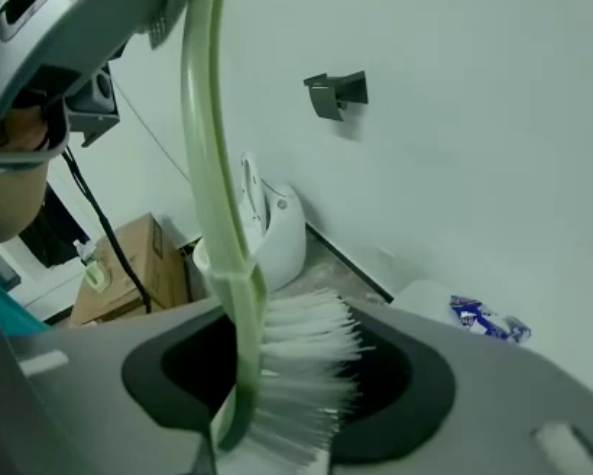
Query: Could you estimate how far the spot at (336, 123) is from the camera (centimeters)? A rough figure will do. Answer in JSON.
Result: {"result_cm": 71}
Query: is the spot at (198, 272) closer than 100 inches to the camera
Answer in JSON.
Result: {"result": true}
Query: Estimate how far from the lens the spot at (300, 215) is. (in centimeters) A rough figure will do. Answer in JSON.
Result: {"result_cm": 116}
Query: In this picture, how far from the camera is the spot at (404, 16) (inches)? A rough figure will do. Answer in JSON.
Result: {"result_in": 12}
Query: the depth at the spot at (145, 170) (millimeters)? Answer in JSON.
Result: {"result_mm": 1318}
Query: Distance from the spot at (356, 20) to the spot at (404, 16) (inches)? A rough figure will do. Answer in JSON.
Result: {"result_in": 6}
